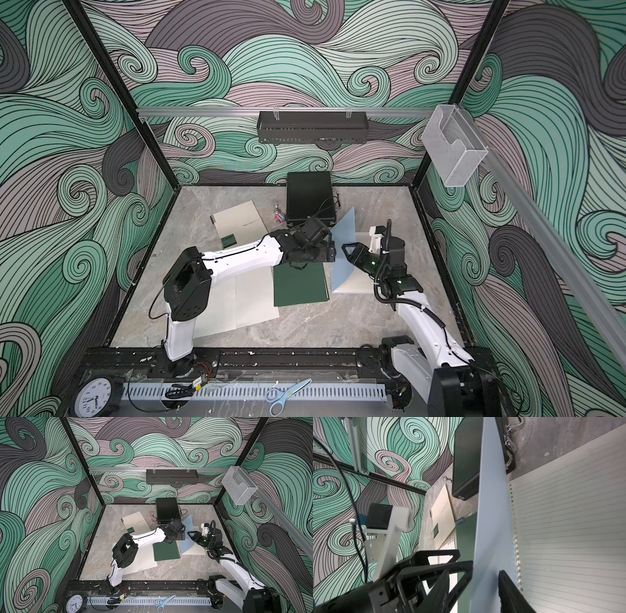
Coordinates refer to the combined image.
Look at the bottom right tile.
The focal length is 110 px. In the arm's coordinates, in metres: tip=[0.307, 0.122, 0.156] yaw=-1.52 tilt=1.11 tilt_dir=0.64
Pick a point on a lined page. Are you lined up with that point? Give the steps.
Lined page: pixel (567, 535)
Spot straight below the gripper: (539, 569)
Gap right in the picture: about 0.050 m
Gap up in the picture: about 0.046 m
Picture right, in the arm's axes = (cos(yaw), sin(yaw)) = (cos(-1.52), sin(-1.52)) = (0.051, -0.999)
Picture up, in the arm's axes = (-sin(yaw), cos(yaw)) = (0.999, 0.051)
Move = gap right * picture right + gap up * picture up = 0.050 * (0.051, -0.999) + 0.046 * (0.999, 0.051) = (0.049, -0.048) m
Goal = tip + move = (0.307, 0.122) + (0.049, -0.048) = (0.356, 0.074) m
Length of the move = sqrt(0.049^2 + (-0.048)^2) = 0.069 m
Lined up (within 0.02 m)? 0.069 >= 0.02, so no
